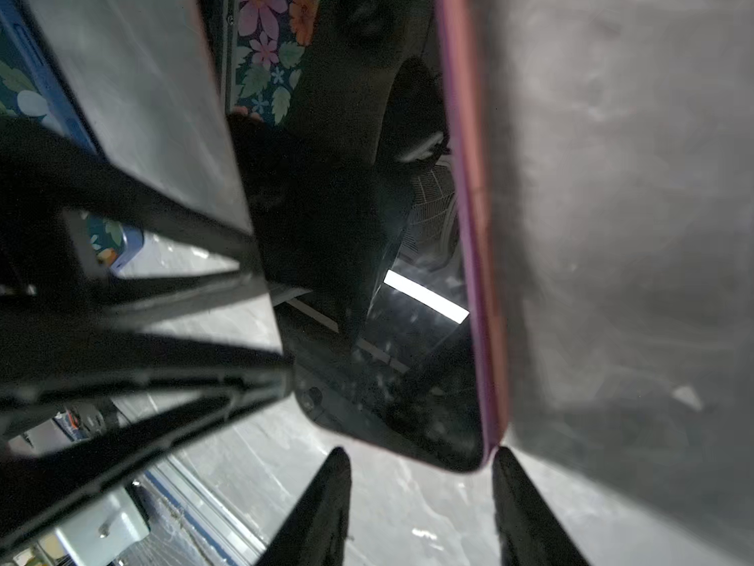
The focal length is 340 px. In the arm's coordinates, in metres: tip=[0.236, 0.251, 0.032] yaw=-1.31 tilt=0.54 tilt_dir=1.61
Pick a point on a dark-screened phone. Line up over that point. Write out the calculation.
Dark-screened phone: at (408, 387)
Spot straight below the gripper: (437, 422)
Gap right in the picture ≈ -0.010 m
Gap up in the picture ≈ 0.009 m
Picture right, in the arm's axes = (cos(yaw), sin(yaw)) = (cos(-1.31), sin(-1.31)) = (0.258, -0.966)
Picture up, in the arm's axes = (-sin(yaw), cos(yaw)) = (0.966, 0.258)
Move = gap right * picture right + gap up * picture up = -0.010 * (0.258, -0.966) + 0.009 * (0.966, 0.258) = (0.006, 0.012) m
Target = tip + move = (0.236, 0.251) + (0.006, 0.012) = (0.242, 0.263) m
Length of the move = sqrt(0.006^2 + 0.012^2) = 0.013 m
Lined up before the move (within 0.02 m)? 0.013 < 0.02, so yes
